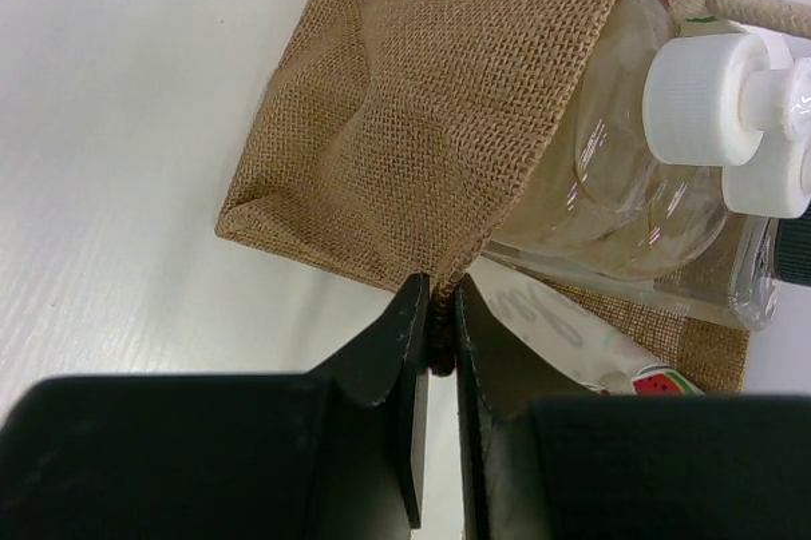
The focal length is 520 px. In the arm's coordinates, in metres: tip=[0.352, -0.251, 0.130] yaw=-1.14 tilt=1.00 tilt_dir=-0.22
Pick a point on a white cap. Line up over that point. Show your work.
White cap: at (715, 95)
Spot straight below the gripper: (368, 267)
Offset right in the image ≈ 0.024 m
Offset up in the image ≈ 0.050 m
Image right, in the arm's axes = (cos(yaw), sin(yaw)) = (cos(-1.14), sin(-1.14)) = (0.418, -0.909)
Image up, in the arm's axes = (-sin(yaw), cos(yaw)) = (0.909, 0.418)
Move = offset right × image right + offset up × image up = 0.024 × (0.418, -0.909) + 0.050 × (0.909, 0.418) = (0.055, -0.001) m
New position = tip + move = (0.352, -0.251) + (0.055, -0.001) = (0.407, -0.252) m
Distance to move = √(0.055² + (-0.001)²) = 0.055 m
Lined up before the move (within 0.02 m)? 0.055 ≥ 0.02, so no
